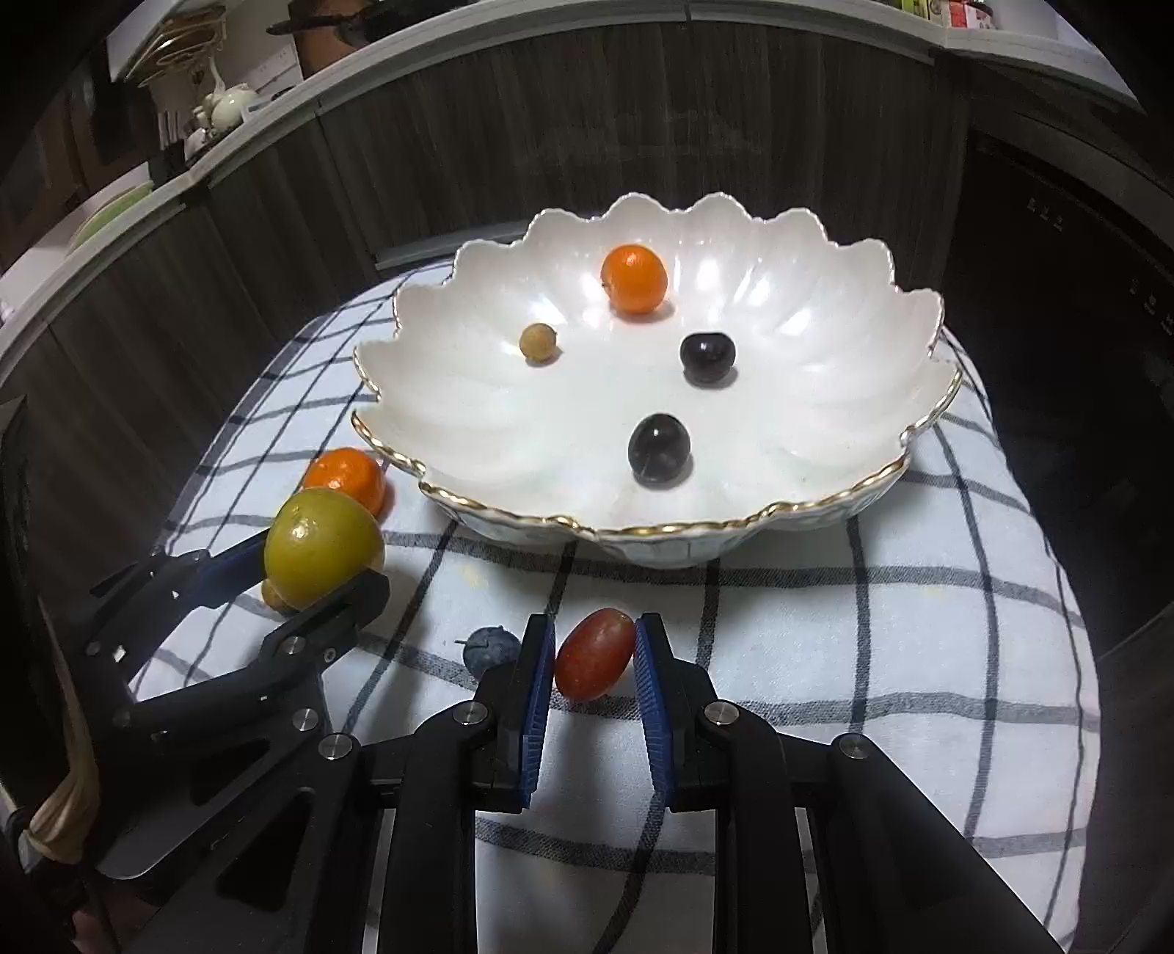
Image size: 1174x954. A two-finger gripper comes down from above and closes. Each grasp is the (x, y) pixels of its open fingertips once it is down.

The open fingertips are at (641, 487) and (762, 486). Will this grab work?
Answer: No

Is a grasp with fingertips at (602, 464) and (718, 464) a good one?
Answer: Yes

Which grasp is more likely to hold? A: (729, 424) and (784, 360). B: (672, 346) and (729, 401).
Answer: B

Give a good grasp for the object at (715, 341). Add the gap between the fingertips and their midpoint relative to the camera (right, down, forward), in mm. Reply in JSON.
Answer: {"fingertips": [[643, 375], [770, 371]], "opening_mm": 68, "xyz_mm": [60, -69, 224]}

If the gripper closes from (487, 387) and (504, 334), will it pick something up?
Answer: No

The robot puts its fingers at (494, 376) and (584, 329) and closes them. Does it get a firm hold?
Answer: Yes

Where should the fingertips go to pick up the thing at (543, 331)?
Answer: [[509, 355], [575, 348]]

